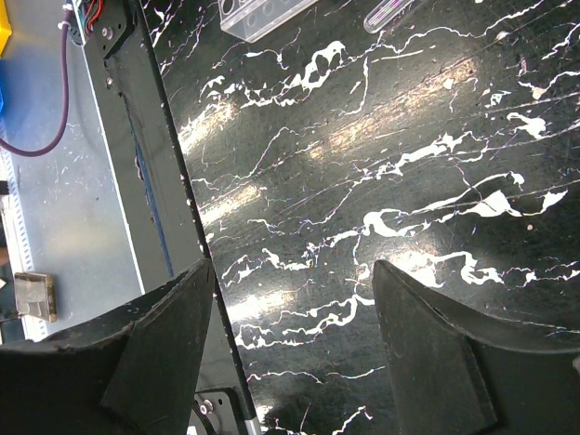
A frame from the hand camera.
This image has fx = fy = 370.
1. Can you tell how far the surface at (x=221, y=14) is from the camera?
~317 millimetres
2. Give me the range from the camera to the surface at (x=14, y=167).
~684 millimetres
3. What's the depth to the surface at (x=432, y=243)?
~236 millimetres
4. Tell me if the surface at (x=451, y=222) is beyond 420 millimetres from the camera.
No
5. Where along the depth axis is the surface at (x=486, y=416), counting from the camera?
~63 millimetres
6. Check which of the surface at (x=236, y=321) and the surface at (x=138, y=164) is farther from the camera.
The surface at (x=138, y=164)
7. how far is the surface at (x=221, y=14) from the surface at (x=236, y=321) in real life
~279 millimetres
